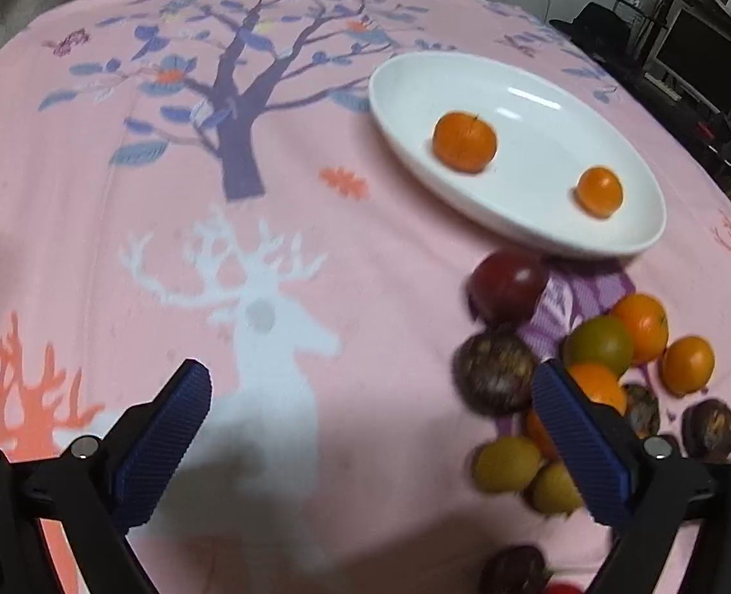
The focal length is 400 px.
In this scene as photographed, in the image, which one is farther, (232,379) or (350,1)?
(350,1)

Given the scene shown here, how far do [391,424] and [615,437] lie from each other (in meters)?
0.104

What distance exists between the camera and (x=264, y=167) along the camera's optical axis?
0.230 meters

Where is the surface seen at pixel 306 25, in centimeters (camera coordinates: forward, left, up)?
(36.6, 6.8, 30.0)

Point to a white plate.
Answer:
(519, 216)

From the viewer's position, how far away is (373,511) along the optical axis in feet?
0.460

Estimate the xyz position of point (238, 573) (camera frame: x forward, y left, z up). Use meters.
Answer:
(0.116, 0.047, -0.104)

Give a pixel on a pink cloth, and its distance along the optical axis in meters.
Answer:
(247, 248), 0.197 meters

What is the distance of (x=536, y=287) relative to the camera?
0.181 metres

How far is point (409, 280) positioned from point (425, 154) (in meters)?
0.106

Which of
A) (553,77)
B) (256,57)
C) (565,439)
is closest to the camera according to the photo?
(565,439)

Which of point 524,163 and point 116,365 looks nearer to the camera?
point 116,365

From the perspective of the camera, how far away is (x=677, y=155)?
36.9cm

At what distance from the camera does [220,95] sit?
26.7 centimetres

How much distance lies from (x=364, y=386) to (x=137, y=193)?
0.169 m

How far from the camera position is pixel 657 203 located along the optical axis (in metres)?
0.251

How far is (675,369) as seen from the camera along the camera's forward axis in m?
0.182

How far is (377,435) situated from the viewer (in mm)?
159

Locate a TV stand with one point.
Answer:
[711, 68]

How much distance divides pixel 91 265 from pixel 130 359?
0.196ft
